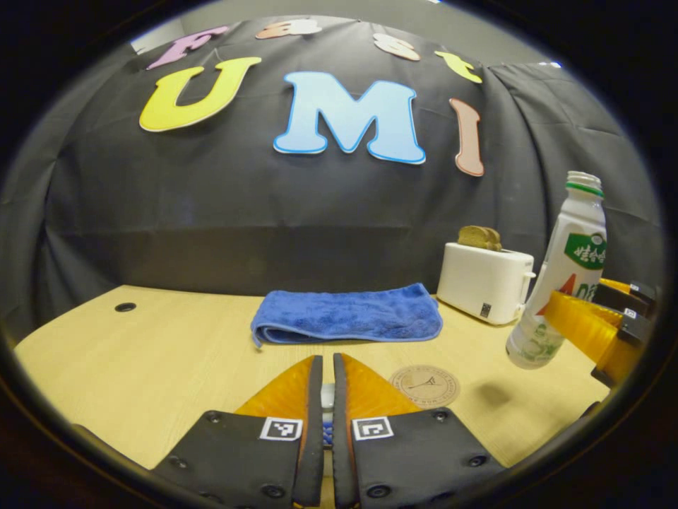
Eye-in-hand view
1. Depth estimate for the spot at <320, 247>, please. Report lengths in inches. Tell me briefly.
About 22 inches from the camera.
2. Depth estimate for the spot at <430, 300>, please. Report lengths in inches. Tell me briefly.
About 18 inches from the camera.
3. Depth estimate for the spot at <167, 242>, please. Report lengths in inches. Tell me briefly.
About 18 inches from the camera.
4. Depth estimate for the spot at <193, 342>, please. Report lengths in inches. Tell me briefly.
About 11 inches from the camera.
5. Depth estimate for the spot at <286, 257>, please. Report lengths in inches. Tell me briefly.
About 21 inches from the camera.
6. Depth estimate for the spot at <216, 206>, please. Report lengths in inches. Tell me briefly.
About 19 inches from the camera.
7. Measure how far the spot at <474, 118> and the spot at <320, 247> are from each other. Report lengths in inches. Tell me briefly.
About 31 inches, straight-line.
